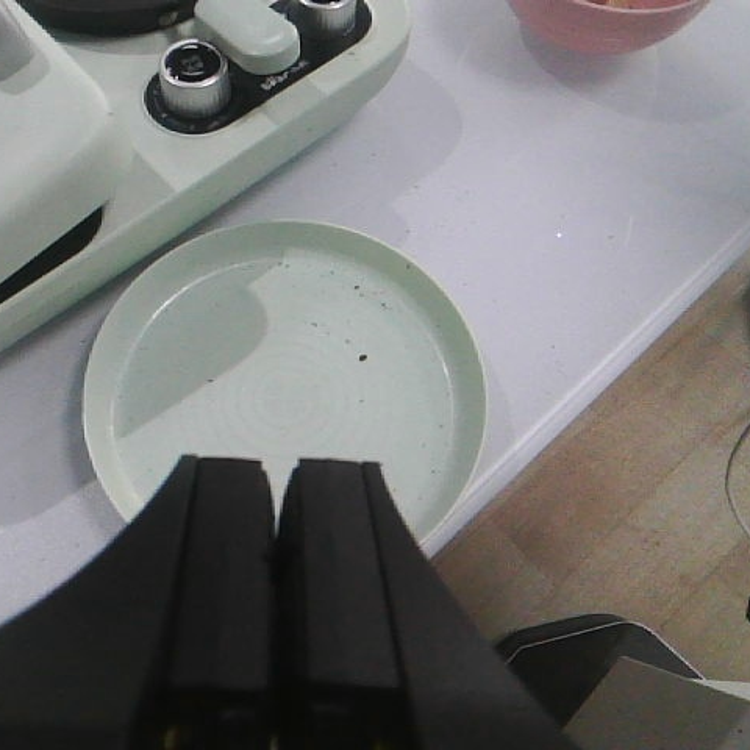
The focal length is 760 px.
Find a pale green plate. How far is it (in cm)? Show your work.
Location: (282, 342)
Opposite edges: (89, 363), (483, 388)
Span in the image = √((483 - 89)² + (388 - 363)²) = 395 px
Real span ≈ 18.5 cm
Distance = focal length · real span / span in the image = 760 · 18.5 / 395 = 35.6 cm
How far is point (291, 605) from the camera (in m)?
0.085
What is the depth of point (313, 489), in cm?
10.4
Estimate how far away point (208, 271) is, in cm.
39.6
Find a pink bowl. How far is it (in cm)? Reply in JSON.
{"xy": [577, 24], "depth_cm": 42.7}
